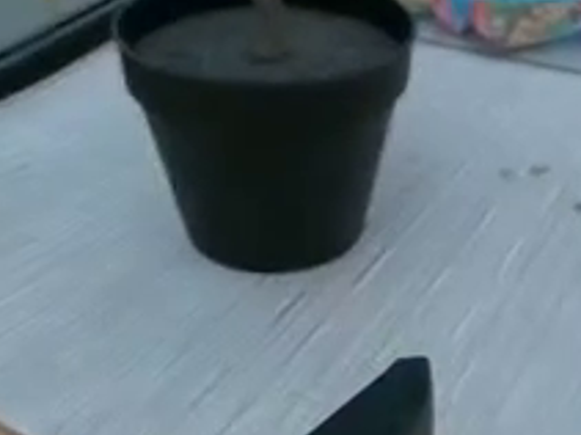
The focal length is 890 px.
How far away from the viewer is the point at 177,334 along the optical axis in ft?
1.192

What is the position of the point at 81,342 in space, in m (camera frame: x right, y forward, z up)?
(-0.077, 0.361, -0.048)

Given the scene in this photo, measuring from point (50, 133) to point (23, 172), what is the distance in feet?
0.125

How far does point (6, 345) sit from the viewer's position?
14.13 inches

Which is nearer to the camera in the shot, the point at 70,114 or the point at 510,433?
the point at 510,433

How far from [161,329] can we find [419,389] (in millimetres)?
279

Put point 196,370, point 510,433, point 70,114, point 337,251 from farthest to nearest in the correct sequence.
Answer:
point 70,114, point 337,251, point 196,370, point 510,433

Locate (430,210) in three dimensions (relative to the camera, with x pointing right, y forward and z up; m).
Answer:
(0.069, 0.430, 0.003)

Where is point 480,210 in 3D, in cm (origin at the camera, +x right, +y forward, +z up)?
(9.4, 42.9, 0.3)

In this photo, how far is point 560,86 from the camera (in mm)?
541

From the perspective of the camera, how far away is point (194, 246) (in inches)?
16.09

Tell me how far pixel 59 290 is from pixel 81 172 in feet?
0.295

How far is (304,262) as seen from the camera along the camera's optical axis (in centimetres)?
39.2

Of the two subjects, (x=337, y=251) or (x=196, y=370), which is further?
(x=337, y=251)

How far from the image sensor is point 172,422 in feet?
1.066

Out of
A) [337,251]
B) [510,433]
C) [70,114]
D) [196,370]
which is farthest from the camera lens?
[70,114]

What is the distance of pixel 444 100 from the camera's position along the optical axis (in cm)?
52.7

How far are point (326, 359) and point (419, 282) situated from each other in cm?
6.2

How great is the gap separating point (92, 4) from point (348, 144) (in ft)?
0.978

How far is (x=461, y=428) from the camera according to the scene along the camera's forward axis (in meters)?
0.315

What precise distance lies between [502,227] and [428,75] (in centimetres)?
16.3

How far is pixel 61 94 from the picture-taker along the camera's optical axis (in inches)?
20.78

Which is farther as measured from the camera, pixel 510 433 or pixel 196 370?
pixel 196 370
